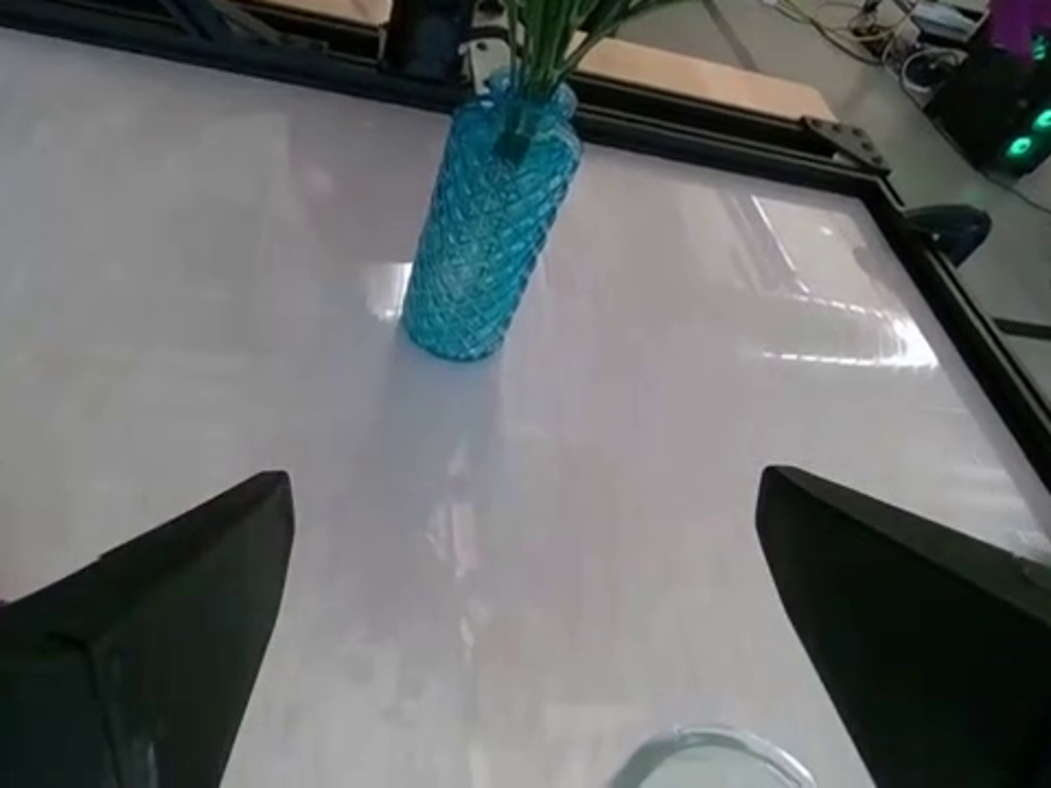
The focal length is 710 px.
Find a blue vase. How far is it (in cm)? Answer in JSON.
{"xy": [511, 154], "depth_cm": 28.4}
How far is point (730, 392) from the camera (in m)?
0.39
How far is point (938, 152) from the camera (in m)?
2.94
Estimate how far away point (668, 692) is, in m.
0.27
